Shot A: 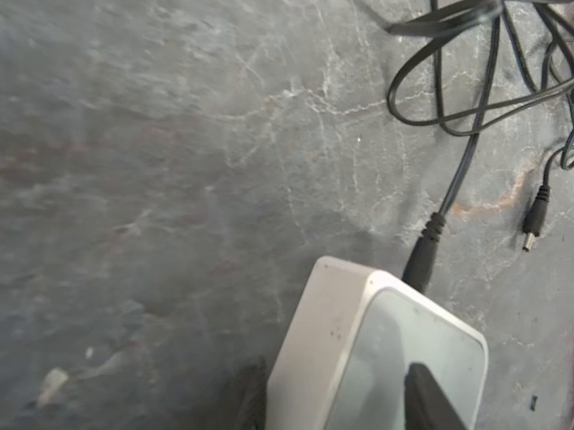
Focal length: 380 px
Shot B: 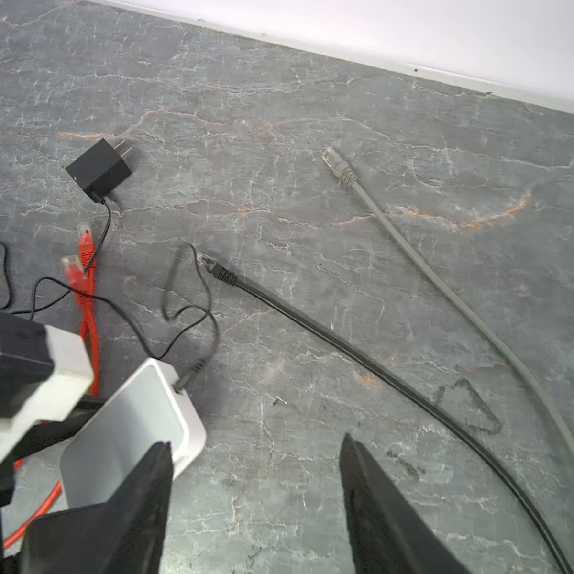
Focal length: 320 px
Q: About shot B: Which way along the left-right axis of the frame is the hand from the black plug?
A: right
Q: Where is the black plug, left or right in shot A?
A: right
